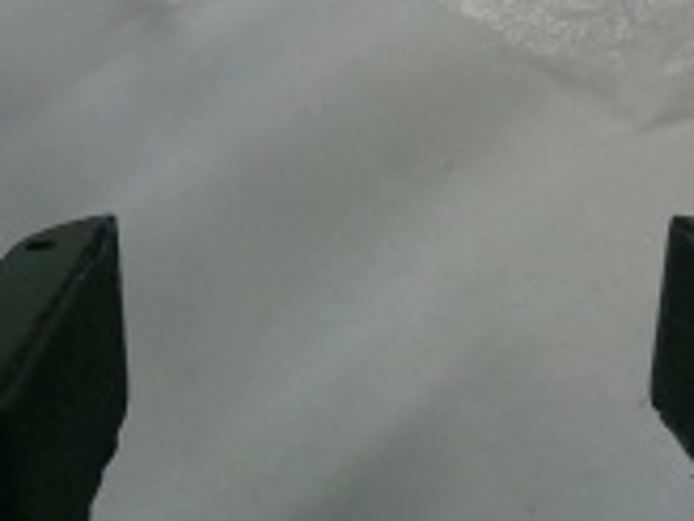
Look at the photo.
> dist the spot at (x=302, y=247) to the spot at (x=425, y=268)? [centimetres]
2.3 centimetres
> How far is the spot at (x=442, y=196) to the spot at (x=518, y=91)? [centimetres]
3.1 centimetres
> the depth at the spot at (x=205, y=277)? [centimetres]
17.1 centimetres
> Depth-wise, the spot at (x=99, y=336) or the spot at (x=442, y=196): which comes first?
the spot at (x=99, y=336)
